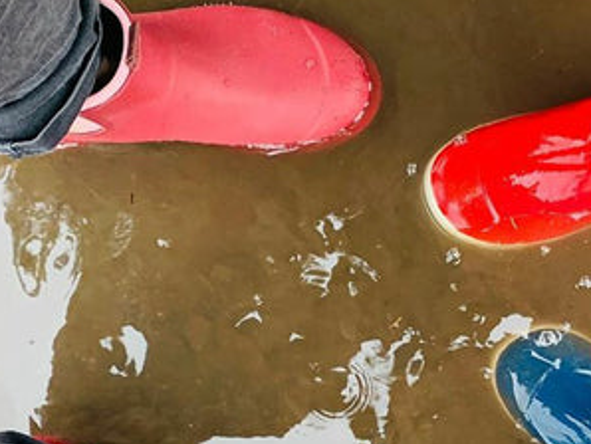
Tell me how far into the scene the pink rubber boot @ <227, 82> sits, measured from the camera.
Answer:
around 84.3 cm
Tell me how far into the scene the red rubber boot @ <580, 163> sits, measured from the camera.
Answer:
around 87.8 cm
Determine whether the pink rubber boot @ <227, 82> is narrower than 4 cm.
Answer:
no
